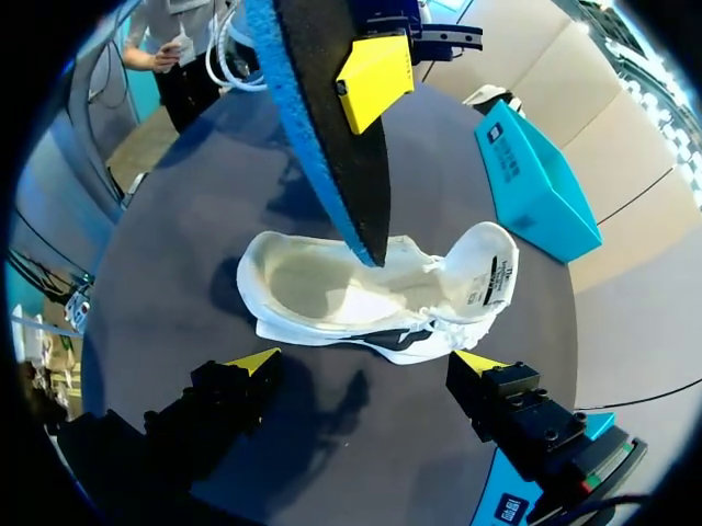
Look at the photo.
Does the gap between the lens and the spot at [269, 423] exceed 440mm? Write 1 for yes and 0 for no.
0
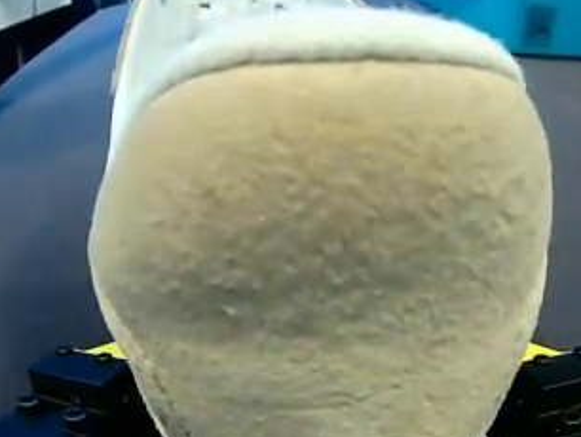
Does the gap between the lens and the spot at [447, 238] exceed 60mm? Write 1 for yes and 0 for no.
0
